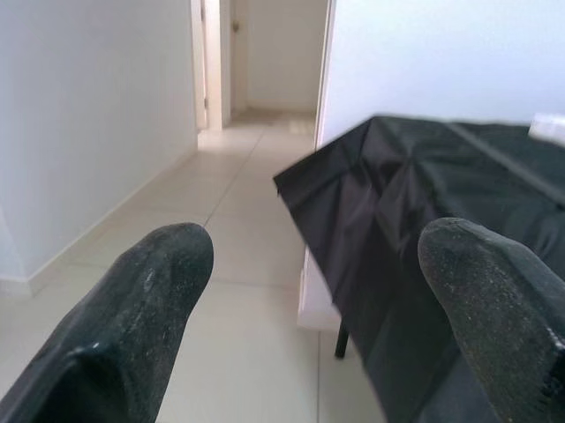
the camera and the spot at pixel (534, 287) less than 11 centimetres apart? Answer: yes
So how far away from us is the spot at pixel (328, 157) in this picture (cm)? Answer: around 79.5 centimetres
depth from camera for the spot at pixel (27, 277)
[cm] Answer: around 120.8 centimetres
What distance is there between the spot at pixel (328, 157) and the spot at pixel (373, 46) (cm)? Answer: around 25.3 centimetres
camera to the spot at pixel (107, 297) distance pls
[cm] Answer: around 6.5 centimetres
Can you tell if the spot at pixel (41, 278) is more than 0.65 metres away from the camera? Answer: yes
